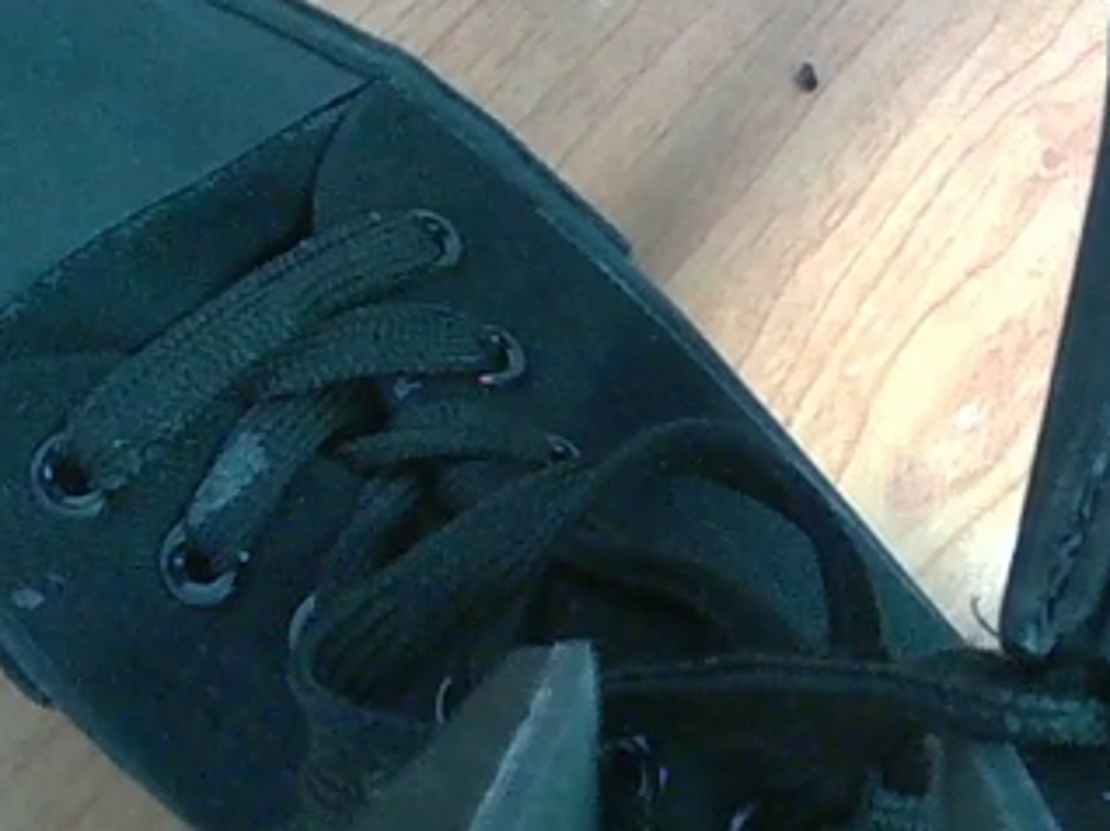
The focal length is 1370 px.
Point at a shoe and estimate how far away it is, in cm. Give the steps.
Pixel: (263, 403)
Opposite edges: (158, 792), (636, 269)
Apparent size = sqrt((636 - 158)^2 + (792 - 269)^2) = 709 px
Actual size: about 8.0 cm
Depth = focal length * actual size / apparent size = 1370 * 8.0 / 709 = 15.5 cm
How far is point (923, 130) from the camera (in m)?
0.236
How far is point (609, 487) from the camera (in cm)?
14.6
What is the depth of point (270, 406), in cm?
14.5
